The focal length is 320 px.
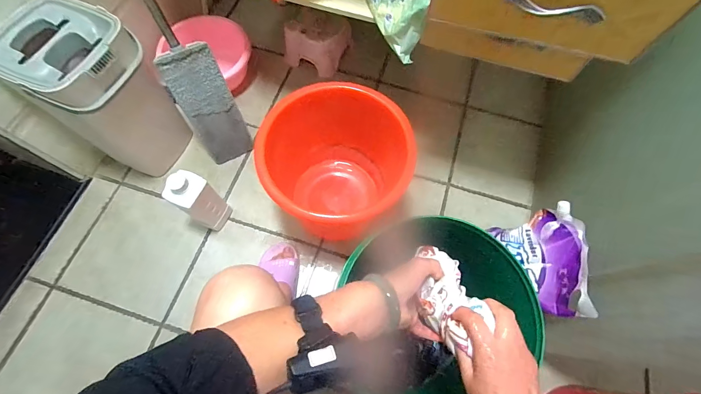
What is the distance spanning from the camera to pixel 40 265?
83.0cm

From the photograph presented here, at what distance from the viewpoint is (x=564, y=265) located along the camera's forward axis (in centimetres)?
69.0

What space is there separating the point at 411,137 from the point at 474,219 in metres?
0.398

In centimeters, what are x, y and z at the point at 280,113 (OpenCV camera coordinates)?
(-14.9, -17.7, 68.7)

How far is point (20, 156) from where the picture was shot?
931 millimetres

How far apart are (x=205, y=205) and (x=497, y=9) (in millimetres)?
707

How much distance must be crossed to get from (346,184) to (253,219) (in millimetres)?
281

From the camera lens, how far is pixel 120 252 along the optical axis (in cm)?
84.9

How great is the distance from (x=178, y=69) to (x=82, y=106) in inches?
7.87

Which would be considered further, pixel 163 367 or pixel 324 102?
pixel 324 102

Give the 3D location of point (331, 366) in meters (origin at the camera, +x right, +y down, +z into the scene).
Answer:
(-0.017, 0.152, 0.290)

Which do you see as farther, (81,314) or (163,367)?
(81,314)

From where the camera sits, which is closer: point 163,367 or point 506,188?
point 163,367

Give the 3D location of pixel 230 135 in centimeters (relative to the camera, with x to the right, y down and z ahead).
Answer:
(-33.6, -17.3, 90.4)

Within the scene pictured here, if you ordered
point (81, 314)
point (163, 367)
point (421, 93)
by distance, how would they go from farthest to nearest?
point (421, 93)
point (81, 314)
point (163, 367)

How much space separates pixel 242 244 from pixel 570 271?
2.568 ft

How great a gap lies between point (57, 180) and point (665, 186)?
153.8 centimetres

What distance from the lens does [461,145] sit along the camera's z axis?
104.0 centimetres

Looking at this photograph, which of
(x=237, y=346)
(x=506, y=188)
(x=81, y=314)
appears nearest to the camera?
(x=237, y=346)

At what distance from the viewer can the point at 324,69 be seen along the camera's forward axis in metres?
1.082

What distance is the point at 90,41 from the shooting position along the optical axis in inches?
25.86

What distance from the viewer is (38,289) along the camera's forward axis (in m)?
0.808

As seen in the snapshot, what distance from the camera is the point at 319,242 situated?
88.9 centimetres
